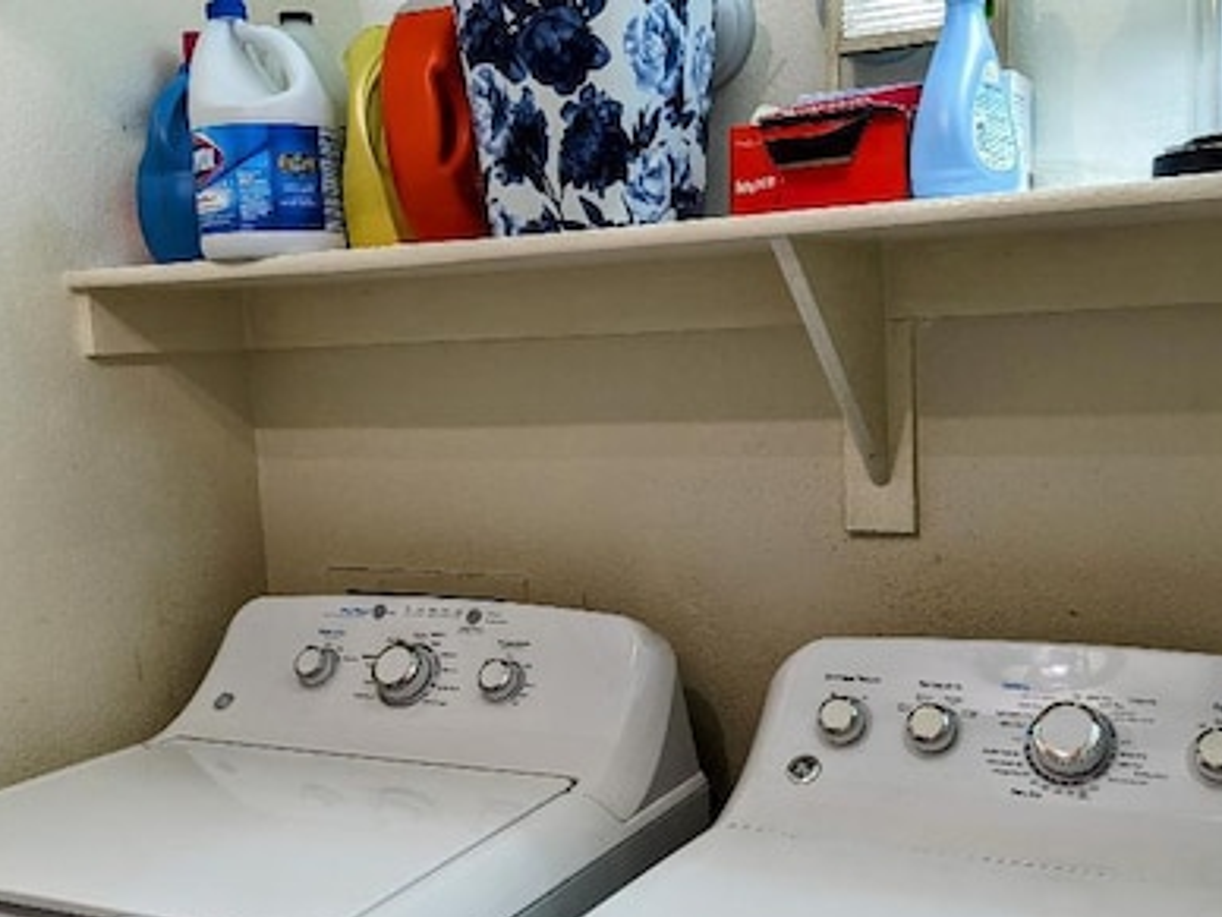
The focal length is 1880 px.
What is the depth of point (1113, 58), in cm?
172.6
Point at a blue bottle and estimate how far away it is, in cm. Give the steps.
Pixel: (168, 174)
Edge pixels: (165, 263), (187, 33)
Size in the image = √((187 - 165)² + (263 - 33)²) = 231 px
Real size ≈ 24.2 cm
Depth = focal length × real size / size in the image = 1880 × 24.2 / 231 = 197.0 cm
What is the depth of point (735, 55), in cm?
186.2
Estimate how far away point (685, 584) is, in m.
2.01
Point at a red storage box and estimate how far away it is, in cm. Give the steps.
Pixel: (826, 152)
Edge pixels: (732, 181), (911, 127)
Size in the image = √((911 - 732)² + (181 - 127)²) = 187 px
Real size ≈ 16.4 cm
Depth = focal length × real size / size in the image = 1880 × 16.4 / 187 = 164.9 cm
